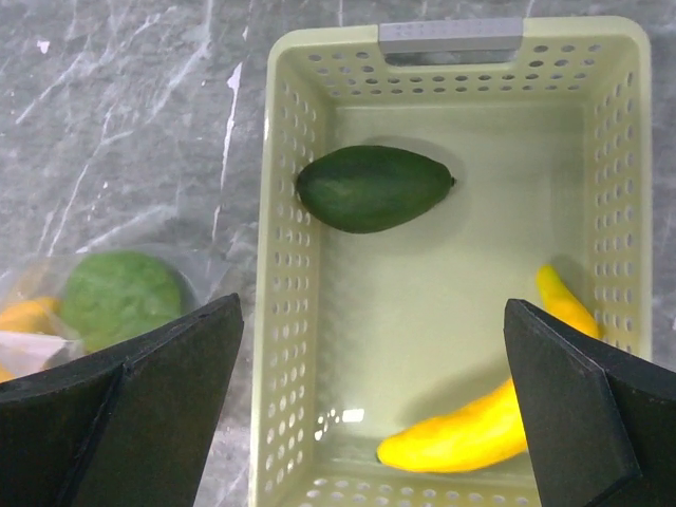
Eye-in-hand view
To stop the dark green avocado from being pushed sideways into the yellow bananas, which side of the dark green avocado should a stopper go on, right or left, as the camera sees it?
right
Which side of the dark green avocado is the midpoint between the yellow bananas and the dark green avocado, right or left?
right
